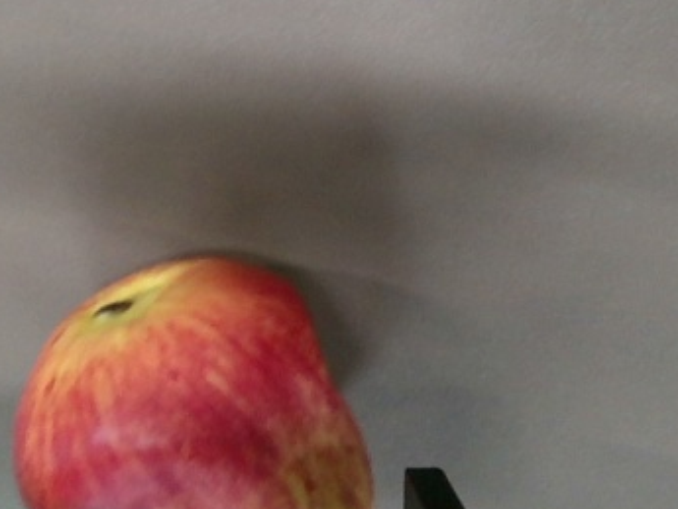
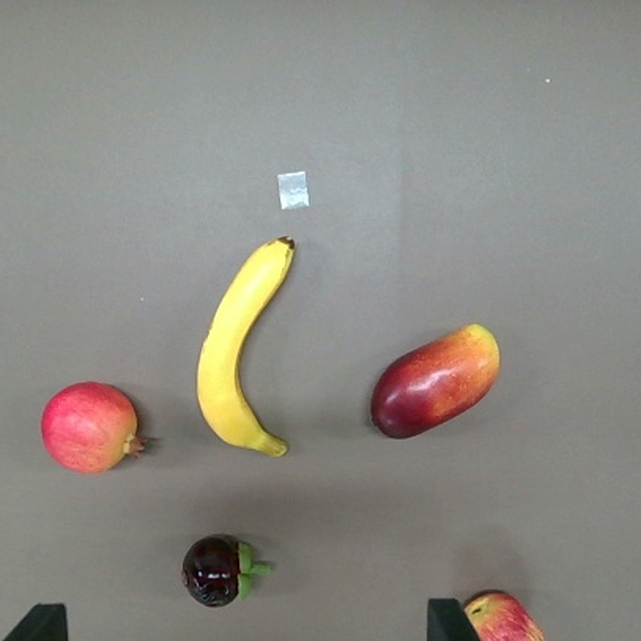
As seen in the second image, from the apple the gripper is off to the left.
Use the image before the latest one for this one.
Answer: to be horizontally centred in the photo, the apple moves right.
